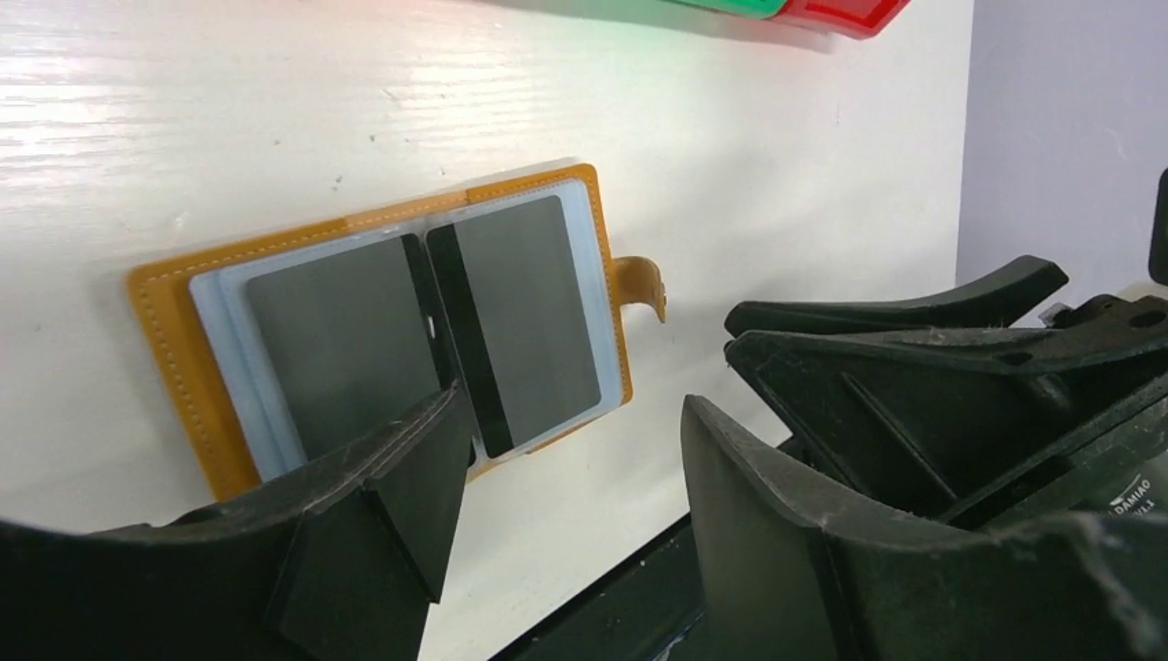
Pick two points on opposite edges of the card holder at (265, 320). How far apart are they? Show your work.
True size: about 17.2 cm
Opposite edges: (174, 401), (663, 287)
Apparent size = sqrt((663 - 174)^2 + (401 - 287)^2) = 502 px
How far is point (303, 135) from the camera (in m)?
0.170
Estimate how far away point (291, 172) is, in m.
0.169
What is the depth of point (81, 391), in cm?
14.2
